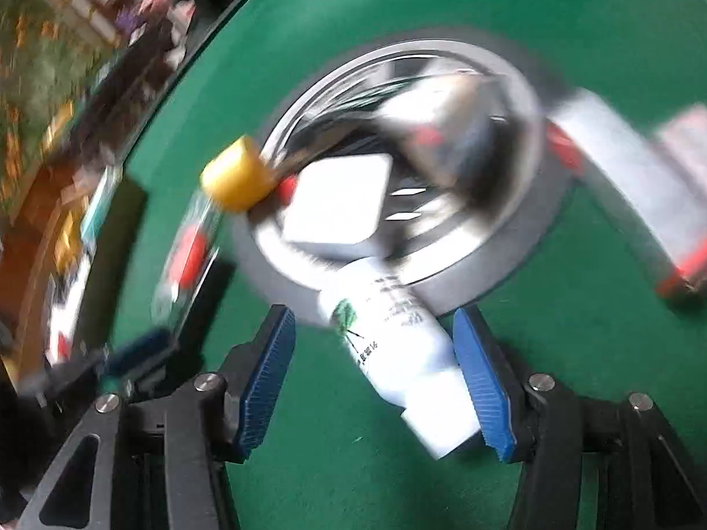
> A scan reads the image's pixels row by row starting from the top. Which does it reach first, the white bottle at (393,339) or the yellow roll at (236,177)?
the yellow roll
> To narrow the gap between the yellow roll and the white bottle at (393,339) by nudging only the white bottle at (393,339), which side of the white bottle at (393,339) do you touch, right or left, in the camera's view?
right
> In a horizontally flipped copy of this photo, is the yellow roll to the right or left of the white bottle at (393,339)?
right
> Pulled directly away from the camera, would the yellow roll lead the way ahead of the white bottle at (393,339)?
yes
